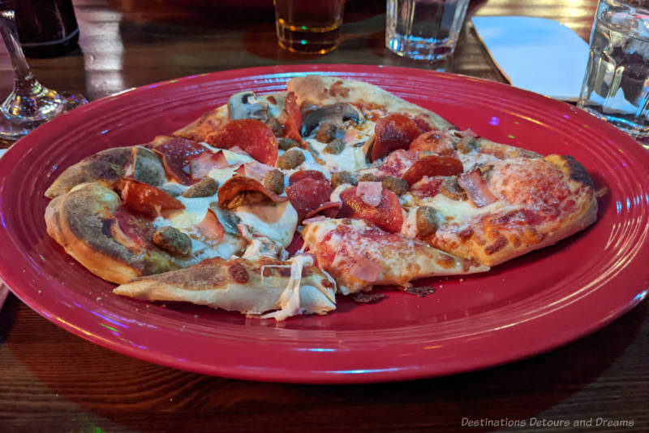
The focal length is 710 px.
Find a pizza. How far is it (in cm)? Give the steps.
Position in the image: (308, 201)
Opposite edges: (45, 217), (592, 184)
Span in pixels = sqrt((592 - 45)**2 + (217 - 184)**2) = 548 px
True span ~ 24.8 cm
Distance = focal length * true span / span in pixels = 710 * 24.8 / 548 = 32.1 cm
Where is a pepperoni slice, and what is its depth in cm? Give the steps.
Position in the image: (247, 139)
Opposite edges: (208, 135), (277, 148)
Span in pixels = sqrt((277 - 208)**2 + (148 - 135)**2) = 70 px
True span ~ 3.6 cm
Distance = focal length * true span / span in pixels = 710 * 3.6 / 70 = 36.5 cm
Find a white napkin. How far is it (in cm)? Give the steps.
Position in the image: (535, 54)
Opposite edges: (472, 19), (582, 79)
Span in pixels = sqrt((582 - 472)**2 + (79 - 19)**2) = 125 px
True span ~ 9.3 cm
Distance = focal length * true span / span in pixels = 710 * 9.3 / 125 = 52.8 cm
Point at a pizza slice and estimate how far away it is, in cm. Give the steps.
Position in the image: (243, 286)
Opposite edges: (118, 286), (334, 287)
Span in pixels = sqrt((334 - 118)**2 + (287 - 286)**2) = 216 px
True span ~ 8.3 cm
Distance = focal length * true span / span in pixels = 710 * 8.3 / 216 = 27.3 cm
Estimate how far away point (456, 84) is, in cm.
41.4
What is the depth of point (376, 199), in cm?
32.7
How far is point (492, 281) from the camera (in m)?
0.302
